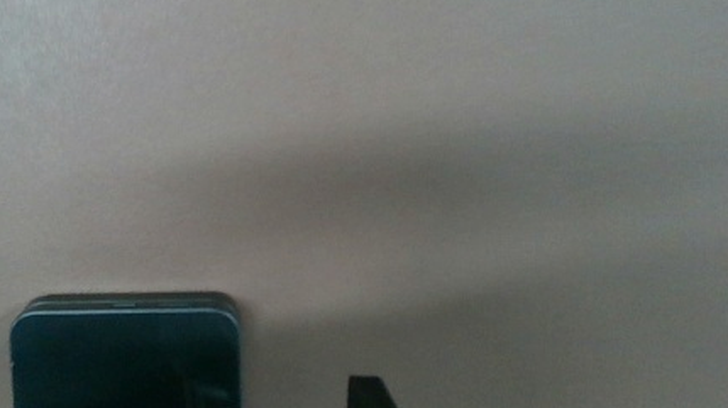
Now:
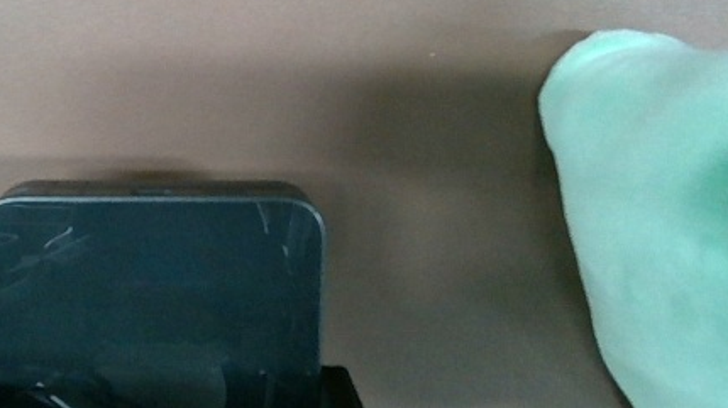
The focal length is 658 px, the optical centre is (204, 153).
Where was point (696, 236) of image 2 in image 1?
out of view
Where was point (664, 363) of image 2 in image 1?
out of view
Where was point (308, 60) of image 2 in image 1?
out of view
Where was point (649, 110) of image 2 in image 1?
out of view
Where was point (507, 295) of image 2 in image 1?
out of view
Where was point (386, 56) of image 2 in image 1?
out of view
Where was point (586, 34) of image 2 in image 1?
out of view
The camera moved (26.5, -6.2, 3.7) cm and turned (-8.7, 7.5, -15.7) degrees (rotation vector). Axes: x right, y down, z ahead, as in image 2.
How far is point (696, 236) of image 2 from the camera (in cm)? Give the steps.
Same point in image 1: out of view, so can't triangulate
Estimated depth: about 13.0 cm
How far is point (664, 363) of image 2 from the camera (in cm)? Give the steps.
Same point in image 1: out of view, so can't triangulate
Estimated depth: about 15.7 cm
